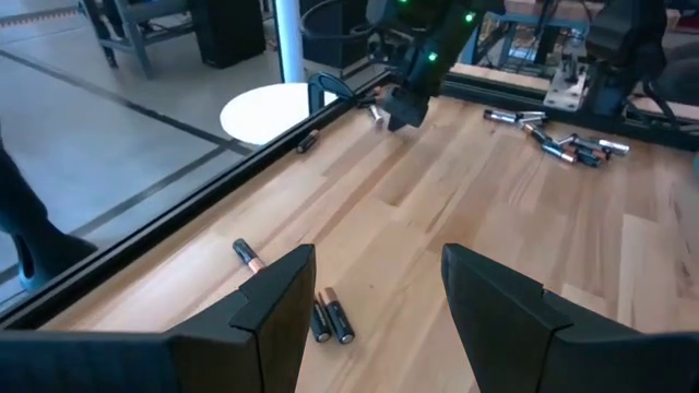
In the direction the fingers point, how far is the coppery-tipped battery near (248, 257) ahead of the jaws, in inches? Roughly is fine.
8 in

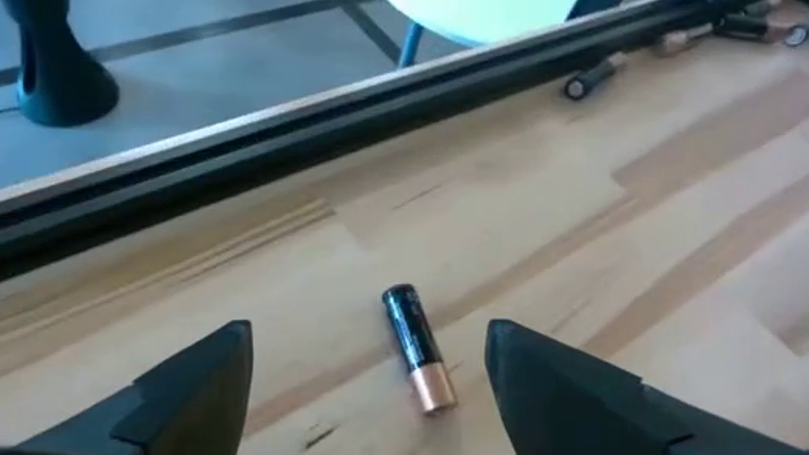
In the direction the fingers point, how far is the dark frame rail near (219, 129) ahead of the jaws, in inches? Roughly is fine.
5 in

